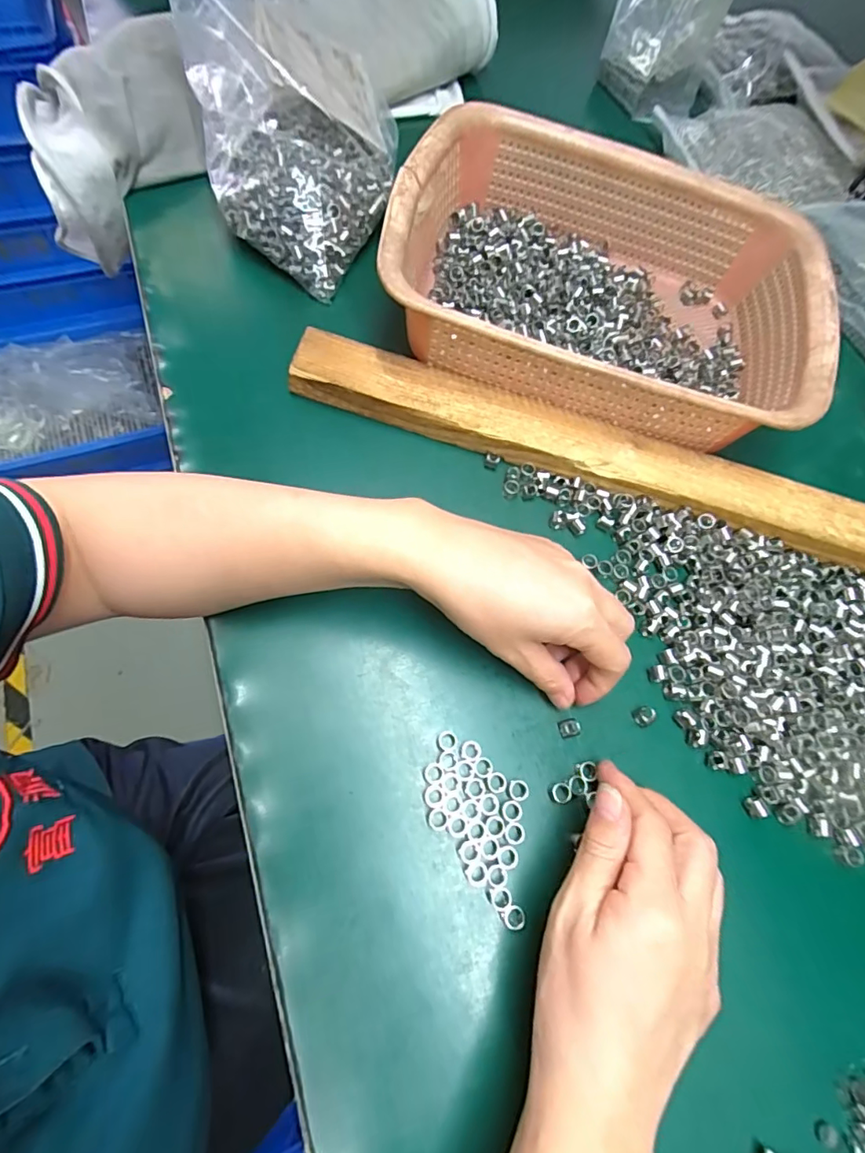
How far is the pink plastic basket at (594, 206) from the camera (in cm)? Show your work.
Edge pixels: (385, 211), (837, 356)
Physical size ≈ 33.2 cm
Apparent size = √((837 - 385)² + (356 - 211)²) = 475 px
Focal length ≈ 510 px
Depth = focal length · physical size / apparent size = 510 · 33.2 / 475 = 35.6 cm
